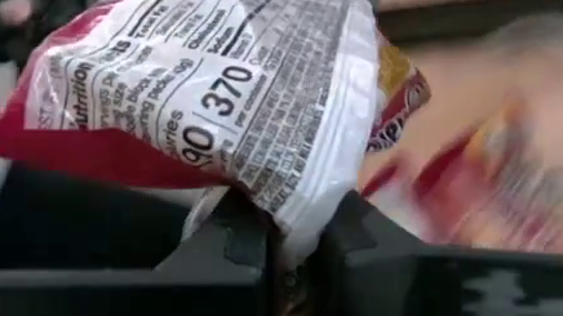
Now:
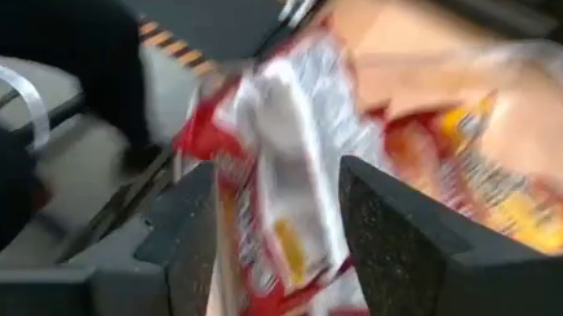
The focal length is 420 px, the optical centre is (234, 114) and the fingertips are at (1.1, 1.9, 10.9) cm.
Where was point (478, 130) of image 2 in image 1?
[513, 139]
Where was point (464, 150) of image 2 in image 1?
[501, 166]
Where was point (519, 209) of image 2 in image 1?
out of view
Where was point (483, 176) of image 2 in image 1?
[532, 184]
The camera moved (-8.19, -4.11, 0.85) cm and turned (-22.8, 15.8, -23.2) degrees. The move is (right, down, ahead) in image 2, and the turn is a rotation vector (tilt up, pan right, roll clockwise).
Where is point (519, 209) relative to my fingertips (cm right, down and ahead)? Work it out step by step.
Same point in image 1: out of view, so can't triangulate
Depth by eye ≈ 24.0 cm
Right of the camera ≈ 16.5 cm
Down from the camera ≈ 5.5 cm
Offset = (right, down, depth) - fingertips = (16.5, 5.5, 24.0) - (1.1, 1.9, 10.9) = (15.4, 3.6, 13.1) cm
Between the fingers? no
